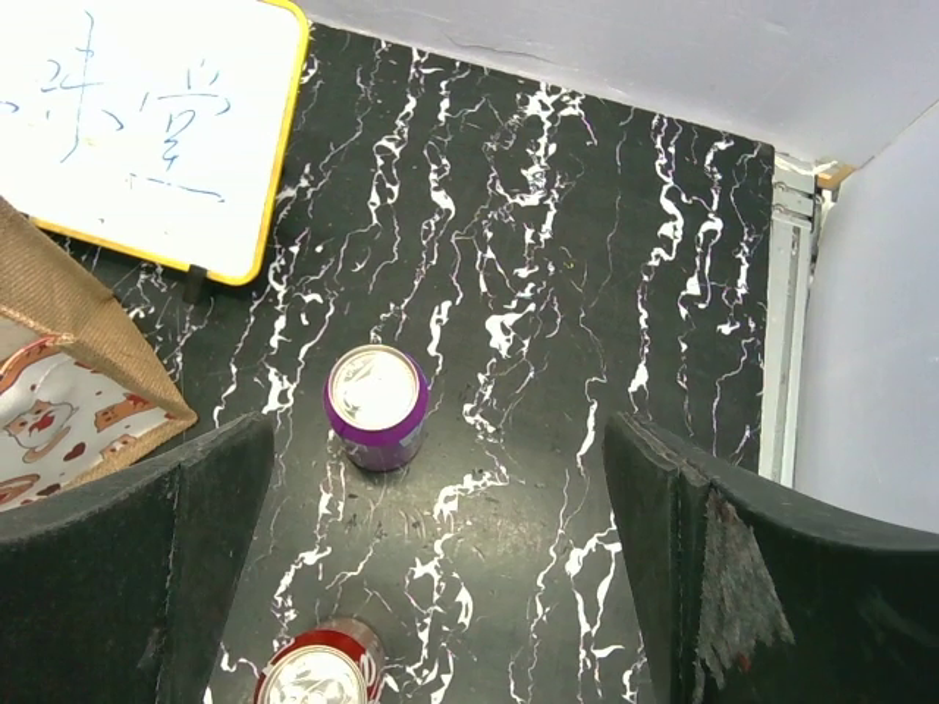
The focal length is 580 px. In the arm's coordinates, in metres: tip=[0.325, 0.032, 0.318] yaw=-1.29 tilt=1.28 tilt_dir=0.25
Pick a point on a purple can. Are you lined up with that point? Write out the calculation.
Purple can: pixel (376, 395)
Spot straight below the gripper: (418, 537)
Gap right in the image ≈ -0.029 m
Gap up in the image ≈ 0.071 m
Image right, in the arm's axes = (cos(yaw), sin(yaw)) = (cos(-1.29), sin(-1.29)) = (0.277, -0.961)
Image up, in the arm's axes = (-sin(yaw), cos(yaw)) = (0.961, 0.277)
Move = gap right · image right + gap up · image up = -0.029 · (0.277, -0.961) + 0.071 · (0.961, 0.277) = (0.060, 0.048) m
Target = tip + move = (0.325, 0.032) + (0.060, 0.048) = (0.385, 0.080) m
Length of the move = √(0.060² + 0.048²) = 0.077 m
Lined up (within 0.02 m)? 0.077 ≥ 0.02, so no
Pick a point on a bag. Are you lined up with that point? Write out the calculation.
Bag: pixel (90, 399)
Spot straight below the gripper: (418, 537)
Gap right in the image ≈ -0.207 m
Gap up in the image ≈ 0.073 m
Image right, in the arm's axes = (cos(yaw), sin(yaw)) = (cos(-1.29), sin(-1.29)) = (0.277, -0.961)
Image up, in the arm's axes = (-sin(yaw), cos(yaw)) = (0.961, 0.277)
Move = gap right · image right + gap up · image up = -0.207 · (0.277, -0.961) + 0.073 · (0.961, 0.277) = (0.013, 0.219) m
Target = tip + move = (0.325, 0.032) + (0.013, 0.219) = (0.338, 0.251) m
Length of the move = √(0.013² + 0.219²) = 0.219 m
Lined up (within 0.02 m)? 0.219 ≥ 0.02, so no
